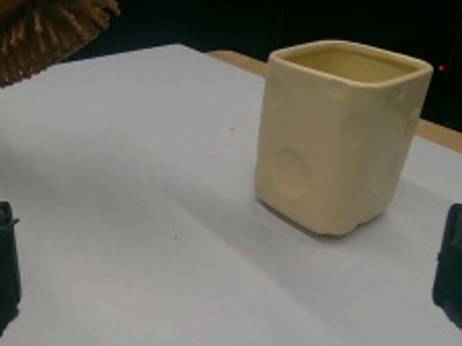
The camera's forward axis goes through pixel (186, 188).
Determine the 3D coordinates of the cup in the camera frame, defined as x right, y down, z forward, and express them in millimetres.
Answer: (87, -32, 254)
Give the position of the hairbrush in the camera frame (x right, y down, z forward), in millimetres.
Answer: (-88, -86, 219)
